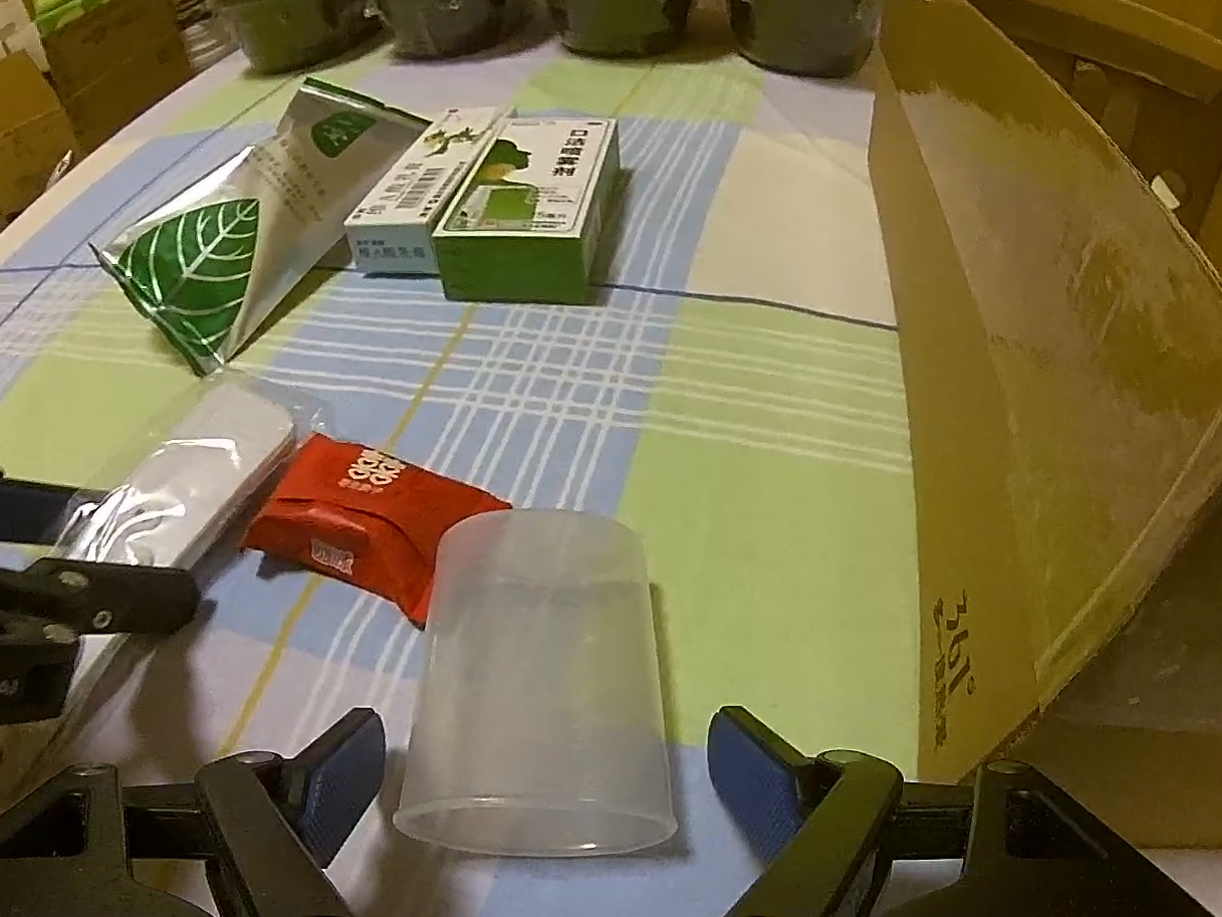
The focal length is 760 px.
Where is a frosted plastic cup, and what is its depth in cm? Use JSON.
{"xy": [537, 749], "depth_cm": 12.2}
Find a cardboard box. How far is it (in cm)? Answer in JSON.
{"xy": [118, 55], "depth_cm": 93.4}
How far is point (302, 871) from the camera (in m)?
0.068
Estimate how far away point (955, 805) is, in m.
0.080
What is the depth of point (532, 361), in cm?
25.3
